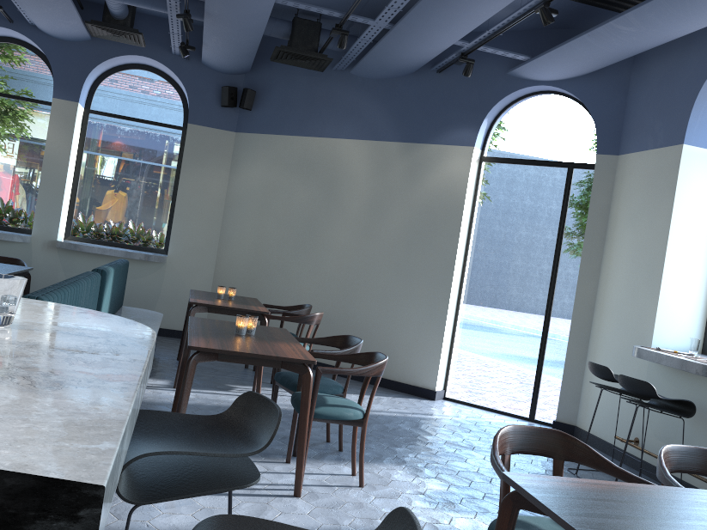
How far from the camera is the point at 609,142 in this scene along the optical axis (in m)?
7.14

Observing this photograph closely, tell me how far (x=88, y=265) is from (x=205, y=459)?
8.00 metres

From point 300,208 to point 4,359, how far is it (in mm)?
7825

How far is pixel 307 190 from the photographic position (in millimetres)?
9019

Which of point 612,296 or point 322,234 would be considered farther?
point 322,234

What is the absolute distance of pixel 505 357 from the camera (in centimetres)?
777

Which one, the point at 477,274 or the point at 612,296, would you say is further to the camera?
the point at 477,274

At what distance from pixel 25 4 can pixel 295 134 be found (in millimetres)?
3152

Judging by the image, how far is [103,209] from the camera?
989cm

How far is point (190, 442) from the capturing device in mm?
1903

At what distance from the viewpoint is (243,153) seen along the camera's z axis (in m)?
9.61

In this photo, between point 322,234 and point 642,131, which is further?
point 322,234

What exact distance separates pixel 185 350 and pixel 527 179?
4064 millimetres

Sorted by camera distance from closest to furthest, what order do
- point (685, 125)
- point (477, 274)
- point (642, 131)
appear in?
point (685, 125), point (642, 131), point (477, 274)

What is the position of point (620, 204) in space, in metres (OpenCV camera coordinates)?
(2.46, -0.56, 6.93)

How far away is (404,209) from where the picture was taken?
8.30m

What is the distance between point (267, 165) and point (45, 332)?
25.9 feet

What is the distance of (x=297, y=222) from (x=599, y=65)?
12.8 ft

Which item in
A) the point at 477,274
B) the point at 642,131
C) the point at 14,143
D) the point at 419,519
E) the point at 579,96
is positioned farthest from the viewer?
the point at 14,143

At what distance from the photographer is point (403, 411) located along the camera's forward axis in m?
7.07

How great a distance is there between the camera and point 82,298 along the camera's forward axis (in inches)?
188

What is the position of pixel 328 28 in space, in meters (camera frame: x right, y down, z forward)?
(-0.29, -2.72, 8.77)

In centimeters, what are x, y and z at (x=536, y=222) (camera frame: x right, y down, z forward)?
(186, -43, 769)
